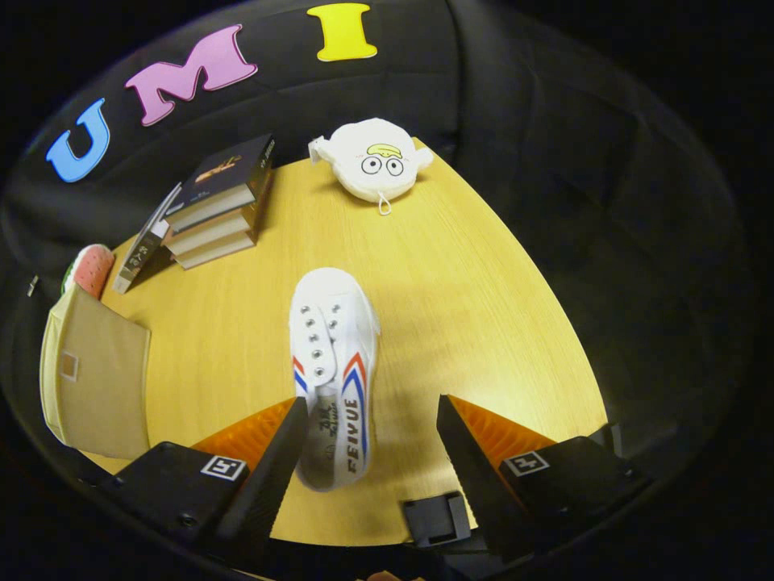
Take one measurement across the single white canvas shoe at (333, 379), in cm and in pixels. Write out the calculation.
True size ≈ 6.6 cm
Opposite edges: (293, 379), (371, 379)
Size in pixels = 371 - 293 = 78 px
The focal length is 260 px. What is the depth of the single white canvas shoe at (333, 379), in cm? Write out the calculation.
Distance from the camera = focal length * true size / size in pixels = 260 * 6.6 / 78 = 22.0 cm
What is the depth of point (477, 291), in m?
0.287
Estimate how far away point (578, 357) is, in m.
0.217
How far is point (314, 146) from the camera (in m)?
0.351
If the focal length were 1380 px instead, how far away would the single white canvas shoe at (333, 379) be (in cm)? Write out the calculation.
Distance from the camera = focal length * true size / size in pixels = 1380 * 6.6 / 78 = 116.8 cm
